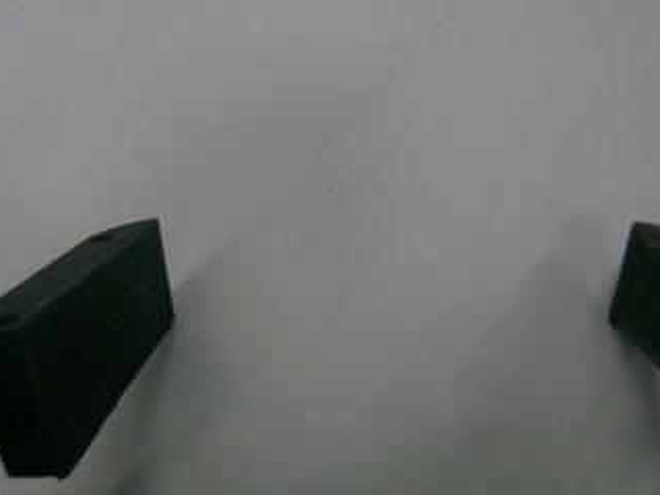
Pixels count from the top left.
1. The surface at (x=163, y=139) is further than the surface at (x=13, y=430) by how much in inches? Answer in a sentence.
The range offset of the surface at (x=163, y=139) beyond the surface at (x=13, y=430) is 2.5 inches.
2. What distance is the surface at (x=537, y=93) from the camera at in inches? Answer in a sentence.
Relative to the camera, the surface at (x=537, y=93) sits at a depth of 4.7 inches.
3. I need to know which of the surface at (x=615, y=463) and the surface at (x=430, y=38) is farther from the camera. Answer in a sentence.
In terms of distance to the camera, between the surface at (x=615, y=463) and the surface at (x=430, y=38) the larger belongs to the surface at (x=430, y=38).
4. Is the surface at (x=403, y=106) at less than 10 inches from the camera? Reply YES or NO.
YES
